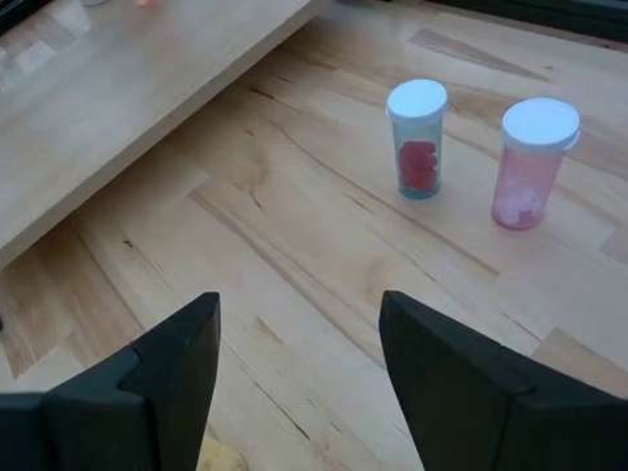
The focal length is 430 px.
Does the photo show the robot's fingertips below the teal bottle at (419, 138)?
Yes.
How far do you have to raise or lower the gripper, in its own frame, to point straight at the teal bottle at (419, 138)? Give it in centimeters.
Up 2.8 centimeters.
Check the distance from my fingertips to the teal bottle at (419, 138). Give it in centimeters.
Roughly 13.0 centimeters.
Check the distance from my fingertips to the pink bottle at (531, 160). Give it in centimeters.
Roughly 12.8 centimeters.
